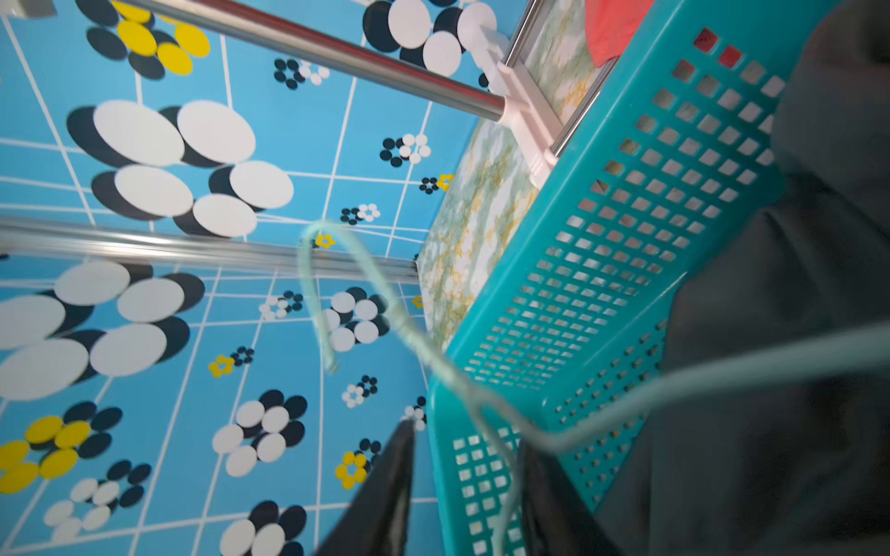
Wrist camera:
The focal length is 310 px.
left or right from the fingertips to the teal basket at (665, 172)	Right
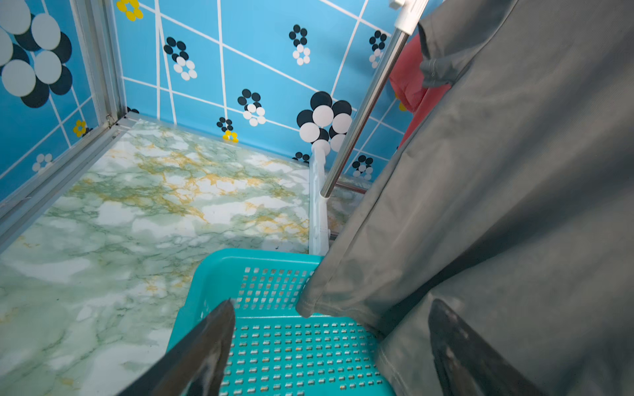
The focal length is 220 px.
left or right from the fingertips to the teal basket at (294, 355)	Left
